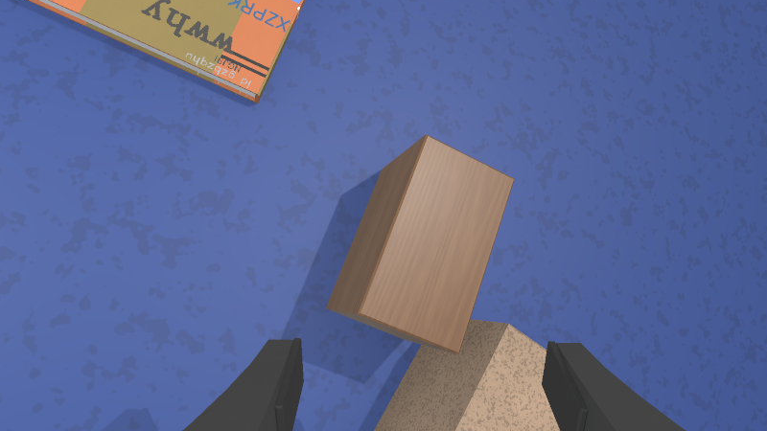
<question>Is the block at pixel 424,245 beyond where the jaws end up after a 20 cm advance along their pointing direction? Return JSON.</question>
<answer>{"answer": false}</answer>
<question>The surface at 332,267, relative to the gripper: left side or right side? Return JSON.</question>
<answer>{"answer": "left"}</answer>
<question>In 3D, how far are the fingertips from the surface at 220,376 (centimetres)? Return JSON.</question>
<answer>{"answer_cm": 14}</answer>
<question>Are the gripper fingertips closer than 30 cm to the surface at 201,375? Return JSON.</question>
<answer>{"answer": true}</answer>
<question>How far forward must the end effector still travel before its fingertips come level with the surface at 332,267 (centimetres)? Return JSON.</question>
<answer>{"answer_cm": 12}</answer>
